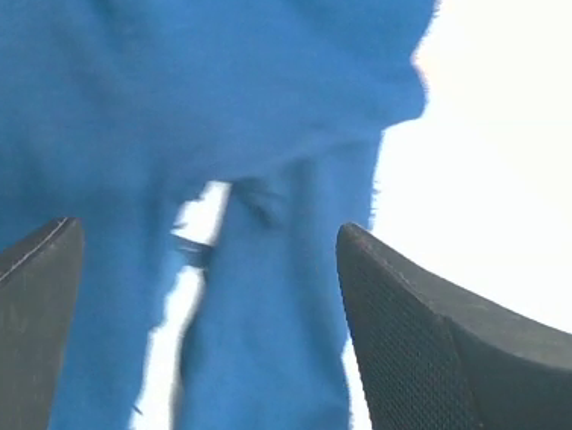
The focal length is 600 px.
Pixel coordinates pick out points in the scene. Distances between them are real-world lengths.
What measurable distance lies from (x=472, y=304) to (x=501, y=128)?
10.59 inches

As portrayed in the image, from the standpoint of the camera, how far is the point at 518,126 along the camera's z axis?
0.35 metres

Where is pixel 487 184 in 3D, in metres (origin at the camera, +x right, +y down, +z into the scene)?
(0.110, -0.018, 0.343)

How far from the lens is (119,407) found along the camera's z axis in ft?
0.72

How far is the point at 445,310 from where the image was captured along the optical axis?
0.307 ft

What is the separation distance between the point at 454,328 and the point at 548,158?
32.4 centimetres

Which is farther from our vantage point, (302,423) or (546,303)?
(546,303)

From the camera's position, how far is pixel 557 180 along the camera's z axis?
1.264 feet

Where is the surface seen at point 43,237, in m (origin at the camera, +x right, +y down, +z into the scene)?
(-0.051, 0.005, 0.122)

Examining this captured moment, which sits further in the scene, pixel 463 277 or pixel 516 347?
pixel 463 277

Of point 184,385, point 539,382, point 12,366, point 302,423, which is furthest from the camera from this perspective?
point 302,423

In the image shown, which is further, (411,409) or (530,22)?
(530,22)

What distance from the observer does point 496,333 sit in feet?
0.28

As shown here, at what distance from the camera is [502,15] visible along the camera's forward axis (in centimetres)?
33.0

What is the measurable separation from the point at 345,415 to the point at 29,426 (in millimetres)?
205

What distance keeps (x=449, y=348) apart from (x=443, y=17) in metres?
0.25

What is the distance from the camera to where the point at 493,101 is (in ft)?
1.10

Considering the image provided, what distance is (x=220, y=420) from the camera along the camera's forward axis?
25.2cm

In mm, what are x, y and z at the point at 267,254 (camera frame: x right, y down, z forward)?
(-8, 16, 249)

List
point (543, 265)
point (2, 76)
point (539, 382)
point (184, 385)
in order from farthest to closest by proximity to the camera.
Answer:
point (543, 265) > point (184, 385) > point (2, 76) > point (539, 382)

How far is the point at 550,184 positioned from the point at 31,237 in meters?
0.34

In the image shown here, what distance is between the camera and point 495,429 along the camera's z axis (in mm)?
71

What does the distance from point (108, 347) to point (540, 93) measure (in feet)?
0.94
